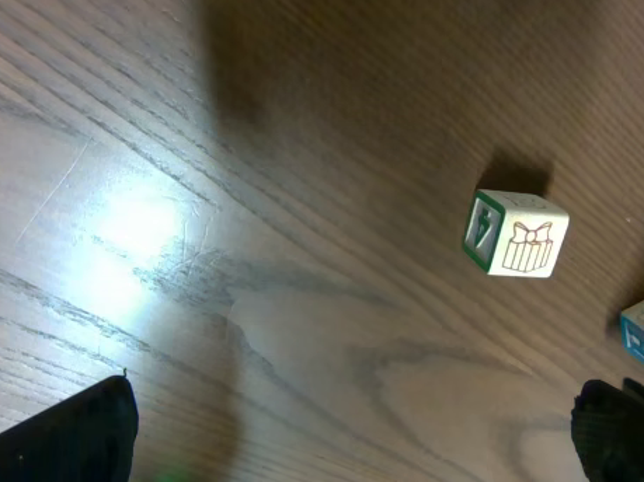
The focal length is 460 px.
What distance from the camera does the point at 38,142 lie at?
6.75 inches

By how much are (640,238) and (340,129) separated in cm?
17.0

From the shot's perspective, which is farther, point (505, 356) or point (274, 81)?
point (505, 356)

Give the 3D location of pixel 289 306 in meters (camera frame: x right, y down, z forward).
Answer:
(-0.014, 0.030, 0.212)

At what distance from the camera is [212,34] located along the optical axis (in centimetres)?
16.5

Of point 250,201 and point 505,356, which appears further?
point 505,356

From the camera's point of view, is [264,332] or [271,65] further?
[264,332]

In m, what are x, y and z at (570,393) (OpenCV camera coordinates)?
(0.149, 0.091, 0.261)

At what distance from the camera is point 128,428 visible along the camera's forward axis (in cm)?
9.7

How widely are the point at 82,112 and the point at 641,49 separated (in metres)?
0.229

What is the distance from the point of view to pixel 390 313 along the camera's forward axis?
22.1 centimetres

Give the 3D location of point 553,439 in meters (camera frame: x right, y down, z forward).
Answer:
(0.146, 0.125, 0.275)

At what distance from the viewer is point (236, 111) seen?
176 mm

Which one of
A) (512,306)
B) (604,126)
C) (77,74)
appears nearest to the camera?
(77,74)

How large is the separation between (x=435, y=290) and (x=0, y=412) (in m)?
0.206

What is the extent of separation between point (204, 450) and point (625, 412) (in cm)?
21.3

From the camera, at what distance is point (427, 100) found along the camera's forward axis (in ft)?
0.602

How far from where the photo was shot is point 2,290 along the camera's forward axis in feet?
0.628

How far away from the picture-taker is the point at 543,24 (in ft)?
0.584

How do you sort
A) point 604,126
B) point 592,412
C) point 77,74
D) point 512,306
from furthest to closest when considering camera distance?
point 512,306 → point 604,126 → point 77,74 → point 592,412

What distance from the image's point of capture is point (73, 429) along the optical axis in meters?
0.078

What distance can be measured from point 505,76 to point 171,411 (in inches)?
8.51

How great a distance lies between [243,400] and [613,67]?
0.230 meters
